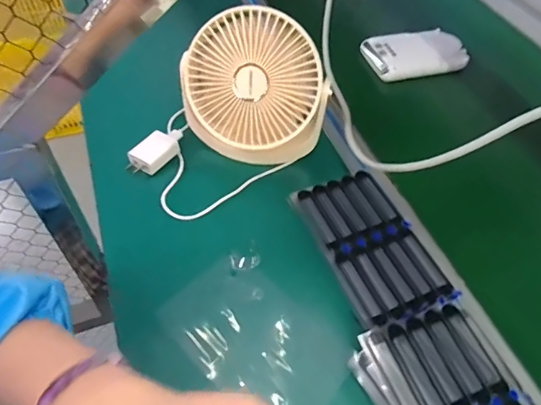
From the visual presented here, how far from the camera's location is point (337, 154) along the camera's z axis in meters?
0.51

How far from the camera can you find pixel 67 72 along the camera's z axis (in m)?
0.26

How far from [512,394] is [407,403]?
86 millimetres

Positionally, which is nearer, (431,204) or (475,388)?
(475,388)

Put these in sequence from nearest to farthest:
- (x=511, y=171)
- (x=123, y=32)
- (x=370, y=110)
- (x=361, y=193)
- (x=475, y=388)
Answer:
(x=123, y=32)
(x=475, y=388)
(x=361, y=193)
(x=370, y=110)
(x=511, y=171)

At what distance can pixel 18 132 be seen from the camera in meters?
0.28

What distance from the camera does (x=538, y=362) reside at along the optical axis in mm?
634

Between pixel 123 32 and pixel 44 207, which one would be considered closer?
pixel 123 32

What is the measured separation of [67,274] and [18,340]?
183 mm

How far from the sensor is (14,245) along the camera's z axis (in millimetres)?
391

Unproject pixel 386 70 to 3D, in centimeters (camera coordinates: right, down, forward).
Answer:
(17.0, -19.5, 62.0)

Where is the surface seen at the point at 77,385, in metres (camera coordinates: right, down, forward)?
(-0.102, 0.097, 0.229)

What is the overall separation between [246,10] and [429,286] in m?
0.33

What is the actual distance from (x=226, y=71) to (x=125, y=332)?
0.951 ft

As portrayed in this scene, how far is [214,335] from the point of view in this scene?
425 millimetres

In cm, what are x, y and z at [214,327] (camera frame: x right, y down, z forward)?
(-5.5, 12.3, 42.5)

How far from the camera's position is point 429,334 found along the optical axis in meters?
0.38

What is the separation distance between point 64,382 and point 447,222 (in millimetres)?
672

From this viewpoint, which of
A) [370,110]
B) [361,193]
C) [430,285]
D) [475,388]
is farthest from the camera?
[370,110]

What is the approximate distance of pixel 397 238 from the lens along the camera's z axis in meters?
0.45

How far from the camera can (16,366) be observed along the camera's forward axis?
10.82 inches

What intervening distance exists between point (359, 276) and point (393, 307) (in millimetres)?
42

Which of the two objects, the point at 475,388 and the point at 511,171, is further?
the point at 511,171
